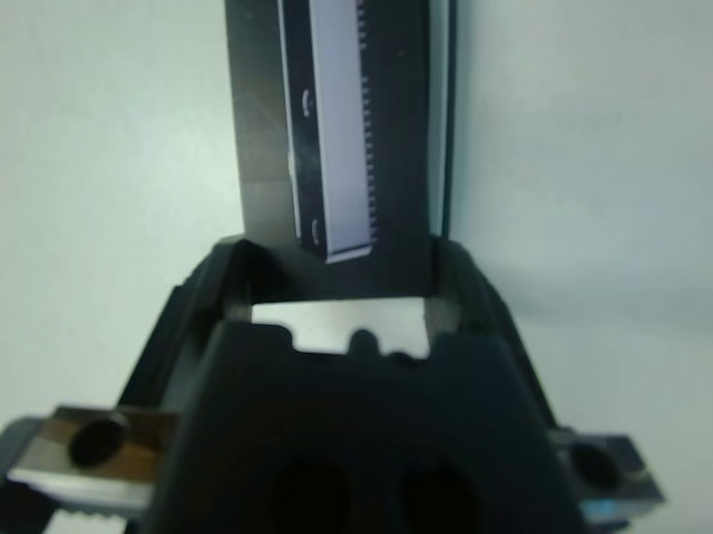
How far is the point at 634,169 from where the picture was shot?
0.123m

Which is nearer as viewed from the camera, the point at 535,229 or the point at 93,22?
the point at 535,229

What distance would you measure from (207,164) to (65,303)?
4.68 inches

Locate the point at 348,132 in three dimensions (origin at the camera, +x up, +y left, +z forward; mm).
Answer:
(40, -2, 97)

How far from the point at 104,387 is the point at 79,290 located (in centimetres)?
5.7

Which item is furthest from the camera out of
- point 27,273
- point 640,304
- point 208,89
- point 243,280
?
point 27,273

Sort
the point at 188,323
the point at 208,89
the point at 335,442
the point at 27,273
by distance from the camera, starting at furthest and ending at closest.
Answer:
the point at 27,273 > the point at 208,89 > the point at 188,323 > the point at 335,442

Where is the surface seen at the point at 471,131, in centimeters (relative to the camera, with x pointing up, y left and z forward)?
(5.5, -5.3, 13.2)

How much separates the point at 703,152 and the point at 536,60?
7.1 cm

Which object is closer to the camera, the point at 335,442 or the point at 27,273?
the point at 335,442

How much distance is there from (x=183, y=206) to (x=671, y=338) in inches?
8.71

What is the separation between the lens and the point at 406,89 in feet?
0.309

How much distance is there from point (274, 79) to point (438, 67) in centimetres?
7.0

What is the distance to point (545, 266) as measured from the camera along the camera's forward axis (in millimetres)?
133

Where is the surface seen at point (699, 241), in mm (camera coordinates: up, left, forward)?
(10, -137, 121)

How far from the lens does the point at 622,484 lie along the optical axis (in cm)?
4.9

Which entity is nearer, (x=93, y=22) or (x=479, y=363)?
(x=479, y=363)

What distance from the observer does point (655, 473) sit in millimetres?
133

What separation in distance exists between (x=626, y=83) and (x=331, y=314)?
14.7cm

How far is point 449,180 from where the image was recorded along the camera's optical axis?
136mm

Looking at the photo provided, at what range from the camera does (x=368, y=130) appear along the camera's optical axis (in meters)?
0.096

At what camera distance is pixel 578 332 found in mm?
134

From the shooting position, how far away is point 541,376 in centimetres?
13.9
